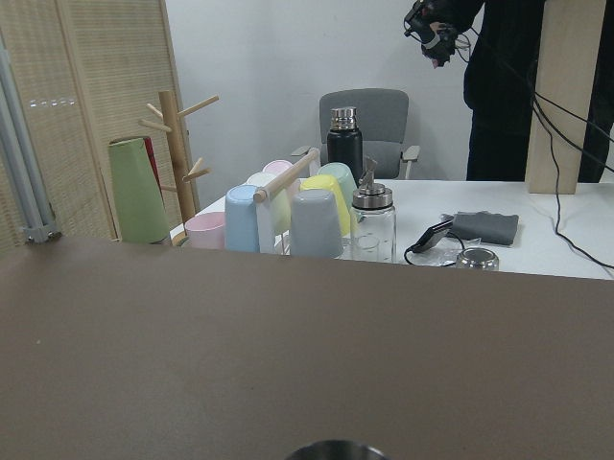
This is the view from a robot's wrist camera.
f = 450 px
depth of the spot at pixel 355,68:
223 cm.
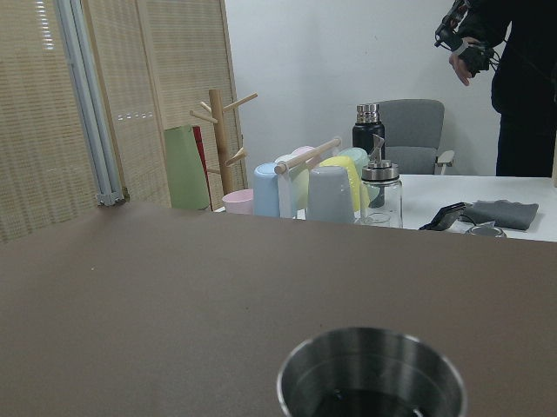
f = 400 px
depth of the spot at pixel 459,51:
110 cm.
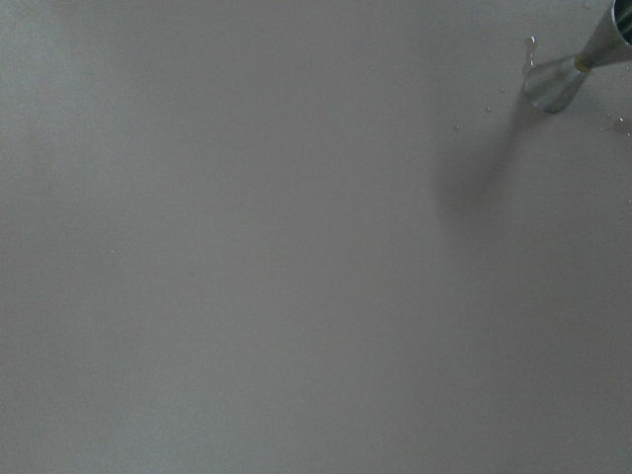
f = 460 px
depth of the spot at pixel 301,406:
36 cm.
